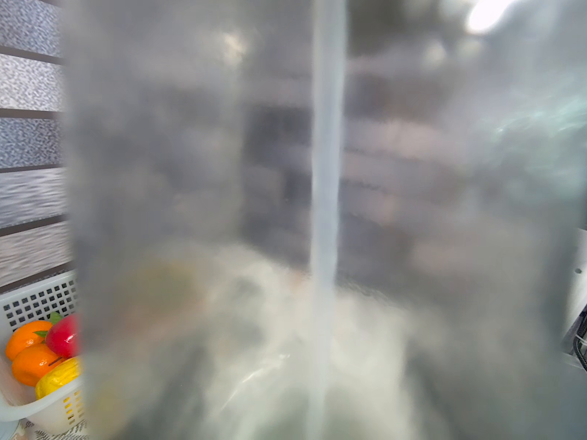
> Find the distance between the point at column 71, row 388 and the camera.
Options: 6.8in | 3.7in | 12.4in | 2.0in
12.4in
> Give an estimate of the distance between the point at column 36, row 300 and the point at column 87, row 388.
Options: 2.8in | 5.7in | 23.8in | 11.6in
11.6in
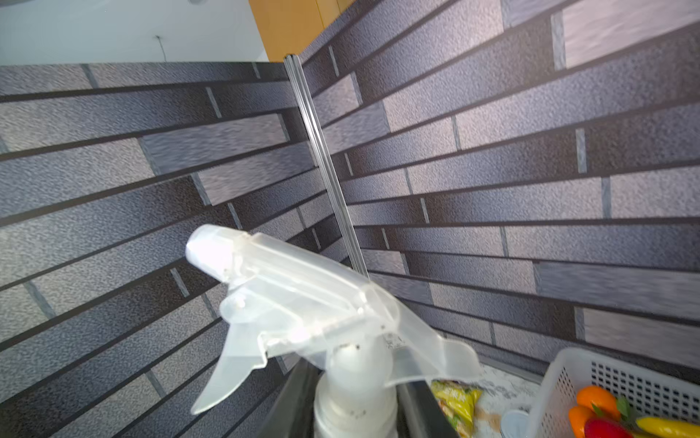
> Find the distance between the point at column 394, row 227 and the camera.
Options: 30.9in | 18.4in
30.9in
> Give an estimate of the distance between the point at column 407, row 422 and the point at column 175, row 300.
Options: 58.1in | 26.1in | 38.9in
26.1in
